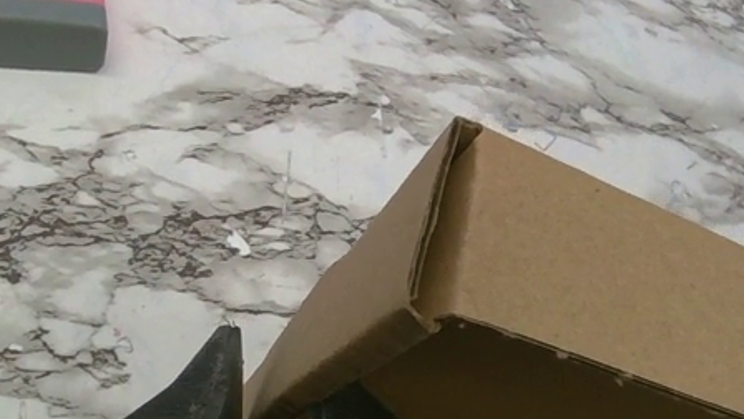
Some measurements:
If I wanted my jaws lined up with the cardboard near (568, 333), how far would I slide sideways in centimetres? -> Right by 3.7 cm.
